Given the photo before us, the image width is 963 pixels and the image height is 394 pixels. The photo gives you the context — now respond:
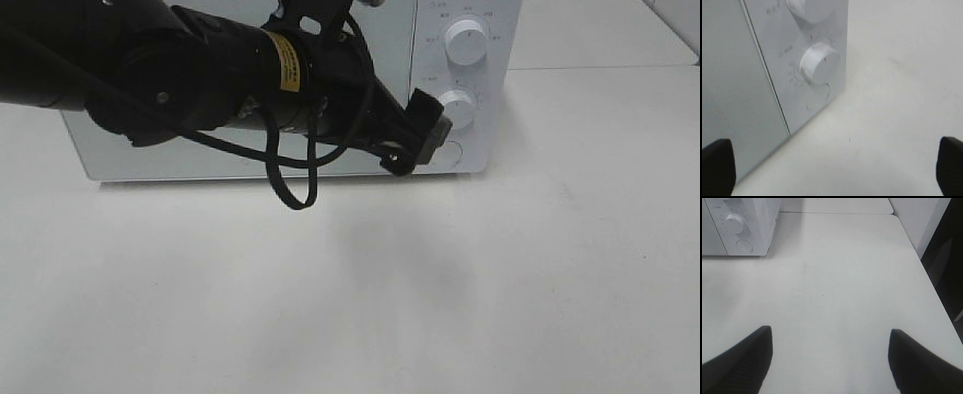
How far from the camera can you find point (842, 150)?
30.9 cm

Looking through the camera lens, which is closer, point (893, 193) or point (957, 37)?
point (893, 193)

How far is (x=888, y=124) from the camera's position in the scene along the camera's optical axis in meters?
0.325

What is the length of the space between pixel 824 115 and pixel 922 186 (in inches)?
4.50

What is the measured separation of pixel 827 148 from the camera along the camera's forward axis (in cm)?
31.1

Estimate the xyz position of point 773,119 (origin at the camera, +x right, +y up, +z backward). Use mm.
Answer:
(-48, -18, -273)

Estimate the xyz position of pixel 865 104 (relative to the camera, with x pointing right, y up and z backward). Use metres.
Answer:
(0.034, -0.007, -0.340)

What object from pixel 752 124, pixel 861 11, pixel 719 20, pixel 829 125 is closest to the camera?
pixel 719 20

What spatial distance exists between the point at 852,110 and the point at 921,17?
0.554 feet

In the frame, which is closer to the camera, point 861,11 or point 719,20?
point 719,20

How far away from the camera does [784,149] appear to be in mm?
311

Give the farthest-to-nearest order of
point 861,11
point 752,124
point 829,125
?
point 861,11, point 829,125, point 752,124

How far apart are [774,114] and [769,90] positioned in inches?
1.17

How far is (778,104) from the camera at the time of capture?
0.873ft

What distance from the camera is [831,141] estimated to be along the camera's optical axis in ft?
1.034

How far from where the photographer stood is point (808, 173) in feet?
0.975

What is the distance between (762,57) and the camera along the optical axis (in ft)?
0.723

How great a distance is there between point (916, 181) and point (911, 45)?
16.9 cm

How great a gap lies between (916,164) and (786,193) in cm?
11.8

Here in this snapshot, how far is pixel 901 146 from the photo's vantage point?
31.1 centimetres

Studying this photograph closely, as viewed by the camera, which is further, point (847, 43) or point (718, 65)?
point (847, 43)

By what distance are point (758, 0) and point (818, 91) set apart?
0.412 ft

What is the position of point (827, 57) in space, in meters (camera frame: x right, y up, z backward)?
(-0.004, 0.031, -0.256)
